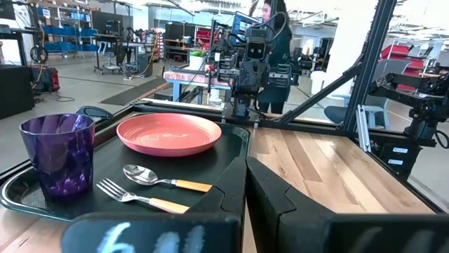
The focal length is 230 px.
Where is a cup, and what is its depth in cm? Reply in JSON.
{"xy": [57, 134], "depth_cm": 30.6}
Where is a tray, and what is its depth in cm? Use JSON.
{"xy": [200, 168], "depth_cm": 47.7}
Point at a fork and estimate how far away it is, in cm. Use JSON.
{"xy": [108, 186], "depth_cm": 38.6}
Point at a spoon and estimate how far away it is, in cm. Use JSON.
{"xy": [139, 174], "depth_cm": 41.8}
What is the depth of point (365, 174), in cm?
52.0
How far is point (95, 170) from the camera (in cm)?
43.0
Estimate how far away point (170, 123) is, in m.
0.67
